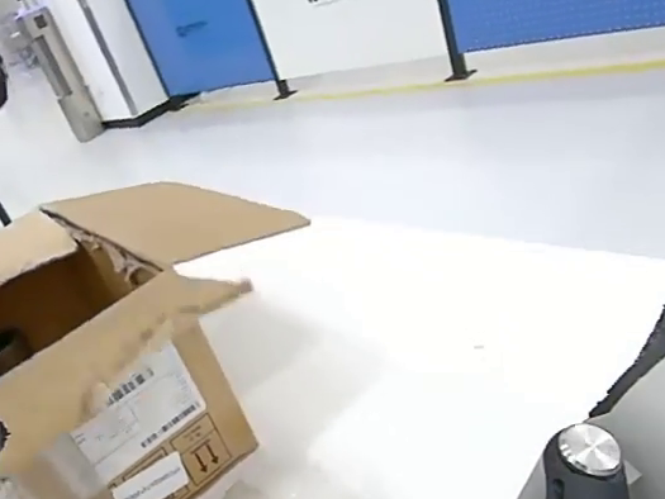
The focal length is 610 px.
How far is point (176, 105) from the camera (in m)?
4.893
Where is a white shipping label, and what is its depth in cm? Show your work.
Location: (158, 400)
Endpoints: (84, 453), (188, 373)
Size in pixels = sqrt((188 - 84)**2 + (453 - 373)**2) = 131 px
Real size ~ 7.8 cm
Distance = focal length * real size / size in pixels = 610 * 7.8 / 131 = 36.3 cm
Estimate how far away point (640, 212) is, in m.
1.670
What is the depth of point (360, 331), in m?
0.545
